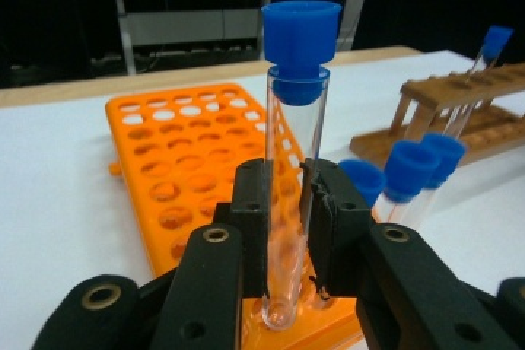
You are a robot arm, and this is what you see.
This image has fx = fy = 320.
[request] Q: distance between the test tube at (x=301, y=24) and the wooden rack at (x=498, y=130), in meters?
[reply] 0.400 meters or so.
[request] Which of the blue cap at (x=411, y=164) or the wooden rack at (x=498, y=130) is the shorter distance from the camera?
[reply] The blue cap is the nearer one.
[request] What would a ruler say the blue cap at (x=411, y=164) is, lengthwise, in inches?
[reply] around 0.9 inches
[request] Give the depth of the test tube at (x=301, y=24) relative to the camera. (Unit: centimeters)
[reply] The camera is 5.7 centimeters from the test tube at (x=301, y=24).
